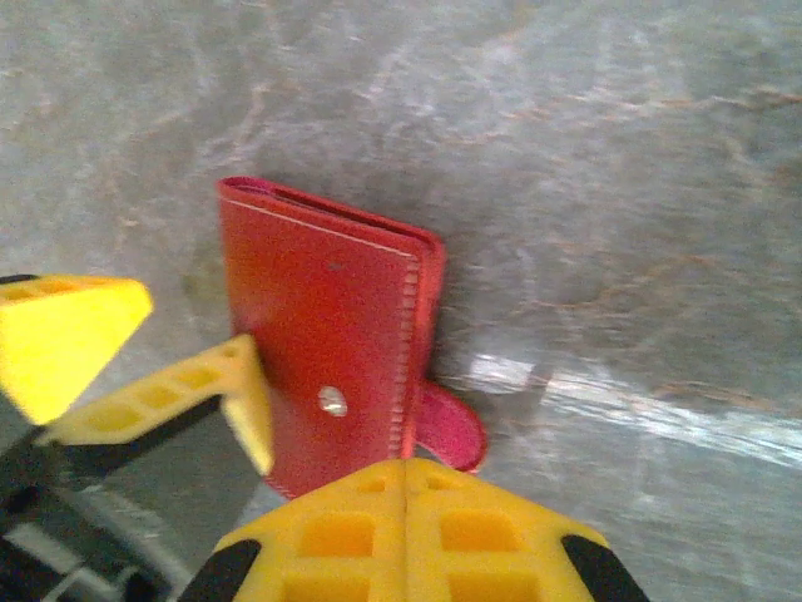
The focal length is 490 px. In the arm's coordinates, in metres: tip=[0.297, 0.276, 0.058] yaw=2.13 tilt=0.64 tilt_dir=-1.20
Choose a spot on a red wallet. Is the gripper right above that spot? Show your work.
Red wallet: pixel (335, 282)
Where the gripper would land: (502, 393)
Gap right in the picture ≈ -0.039 m
Gap up in the picture ≈ 0.026 m
Picture right, in the arm's axes = (cos(yaw), sin(yaw)) = (cos(2.13), sin(2.13)) = (-0.531, 0.848)
Picture up, in the arm's axes = (-sin(yaw), cos(yaw)) = (-0.848, -0.531)
Move = gap right × picture right + gap up × picture up = -0.039 × (-0.531, 0.848) + 0.026 × (-0.848, -0.531) = (-0.001, -0.047) m
Target = tip + move = (0.297, 0.276) + (-0.001, -0.047) = (0.296, 0.229) m
Length of the move = √((-0.001)² + (-0.047)²) = 0.047 m
Lined up (within 0.02 m)? 0.047 ≥ 0.02, so no
